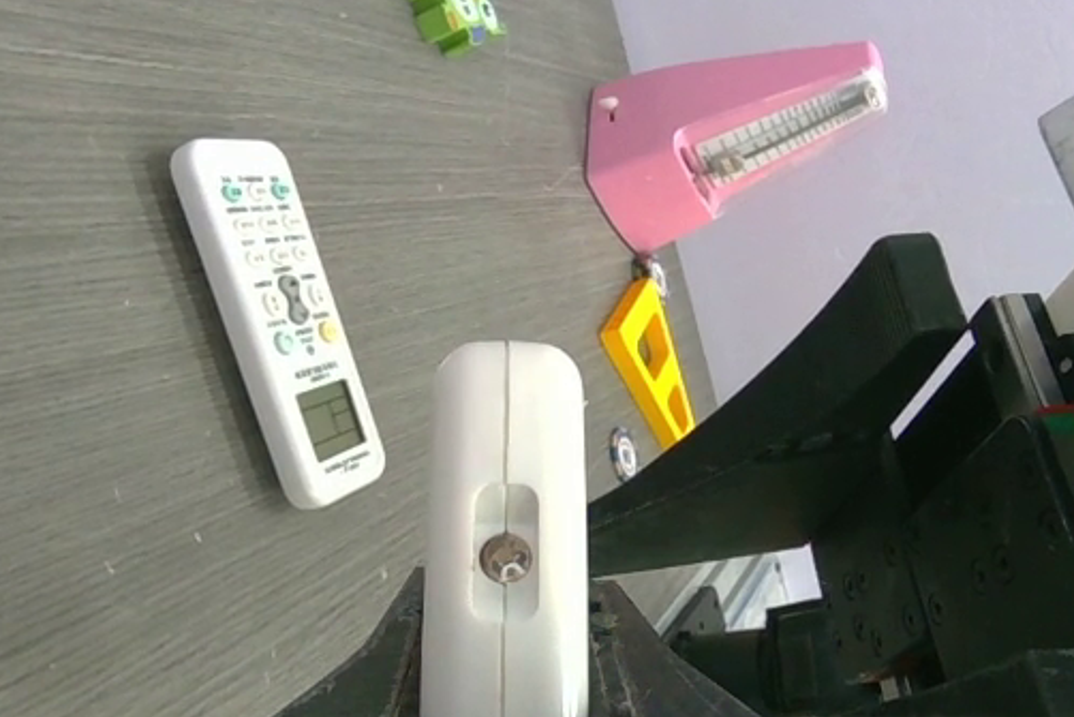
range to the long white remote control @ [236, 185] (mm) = 318
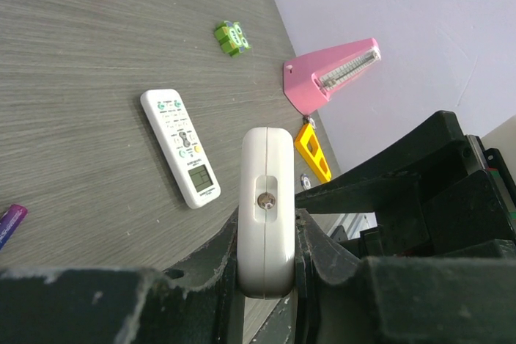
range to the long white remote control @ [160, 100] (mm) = 331
